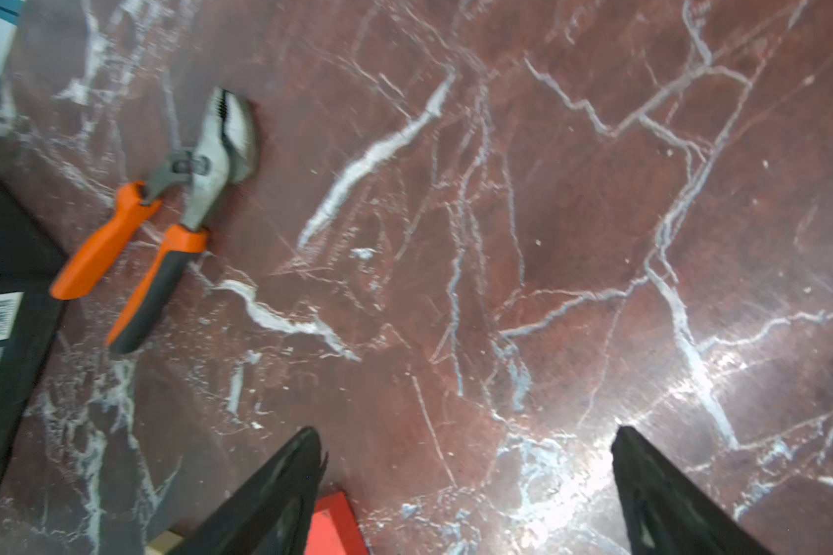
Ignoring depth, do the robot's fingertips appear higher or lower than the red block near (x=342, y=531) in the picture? higher
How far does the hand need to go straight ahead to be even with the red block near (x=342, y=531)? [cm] about 4.3 cm
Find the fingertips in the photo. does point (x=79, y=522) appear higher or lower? lower
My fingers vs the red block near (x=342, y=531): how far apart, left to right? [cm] left: 7.2 cm
